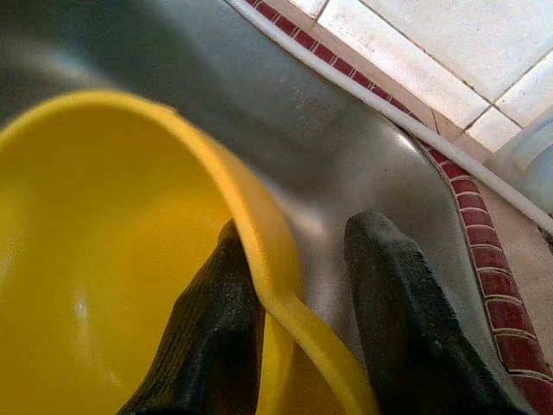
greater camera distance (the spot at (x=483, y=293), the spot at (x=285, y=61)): spot at (x=285, y=61)
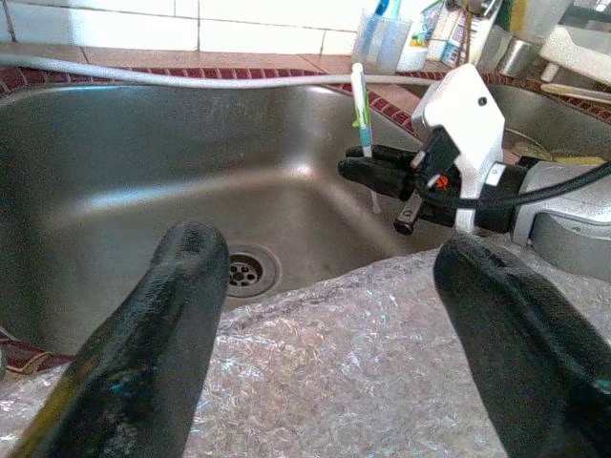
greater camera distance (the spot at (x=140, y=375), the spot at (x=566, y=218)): spot at (x=566, y=218)
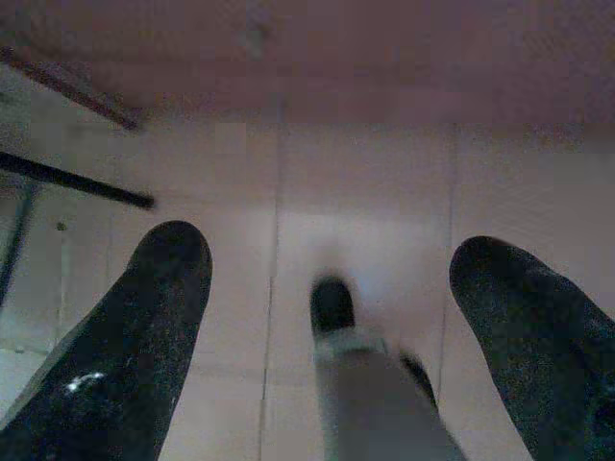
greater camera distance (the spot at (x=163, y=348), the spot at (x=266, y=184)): spot at (x=266, y=184)
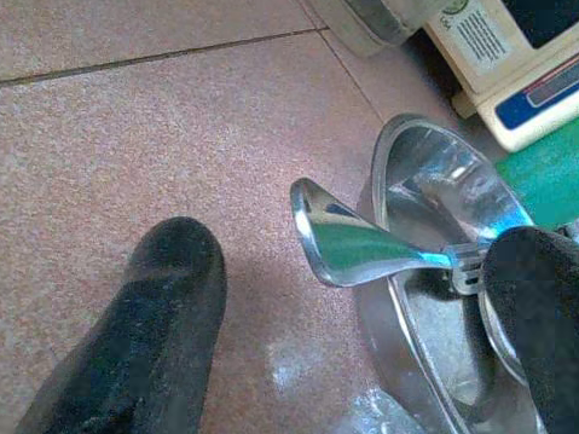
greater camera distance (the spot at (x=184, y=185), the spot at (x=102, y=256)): spot at (x=184, y=185)
